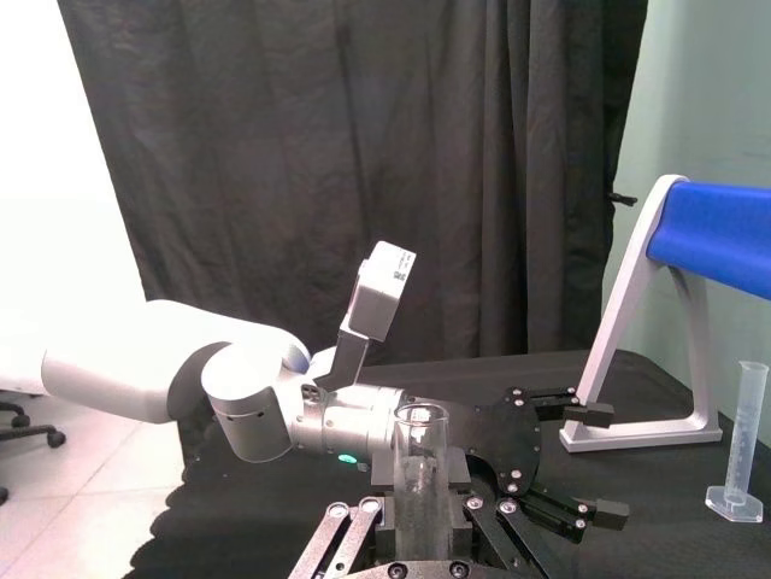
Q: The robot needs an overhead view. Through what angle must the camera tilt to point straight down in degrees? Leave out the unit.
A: 74
